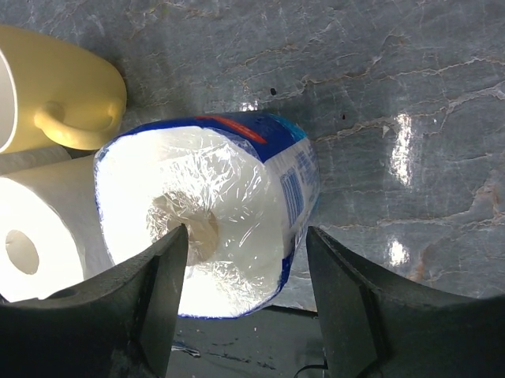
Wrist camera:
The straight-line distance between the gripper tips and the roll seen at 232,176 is 0.03 m.
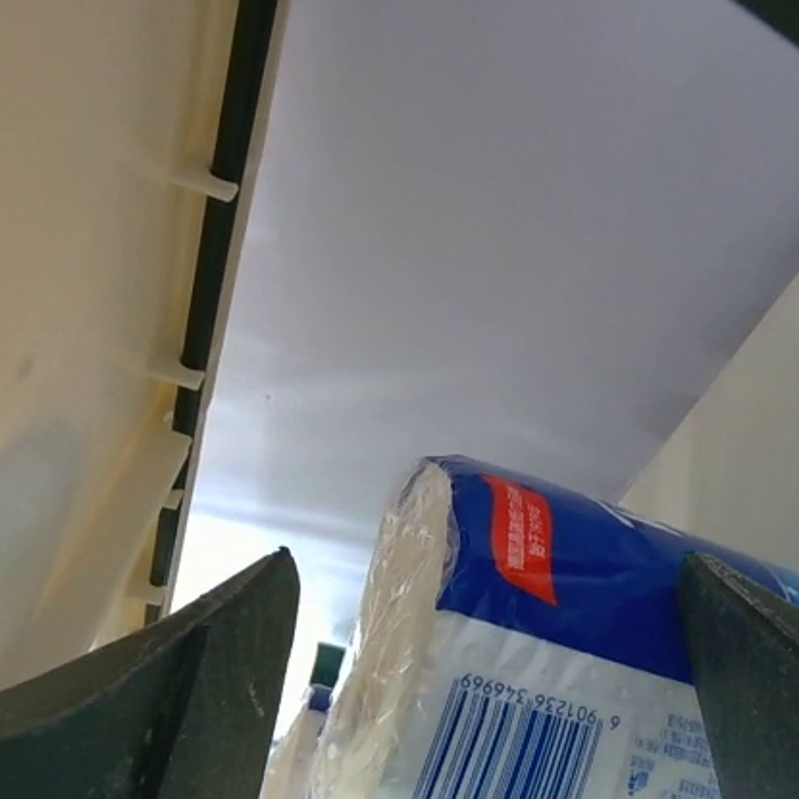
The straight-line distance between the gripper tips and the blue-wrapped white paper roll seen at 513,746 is 0.04 m.
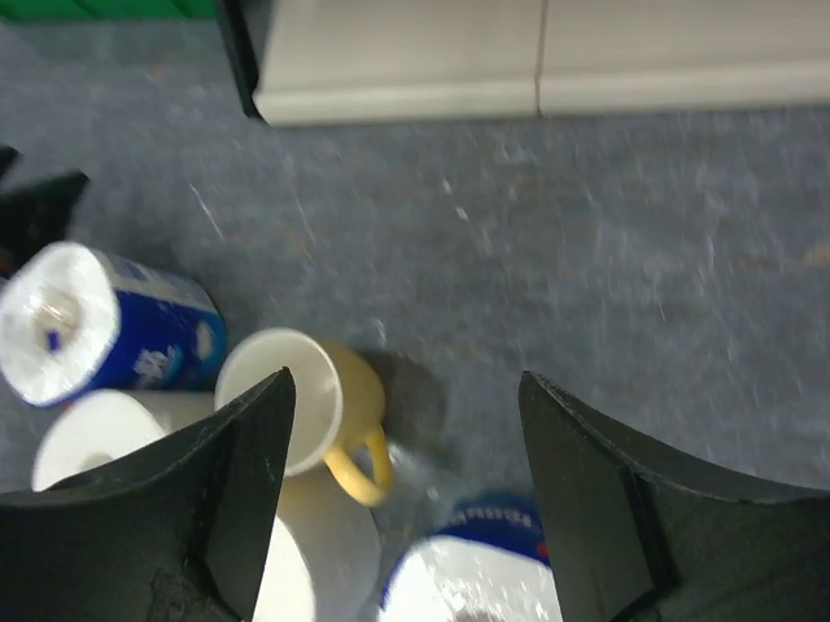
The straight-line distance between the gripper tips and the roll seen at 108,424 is 0.26 m.
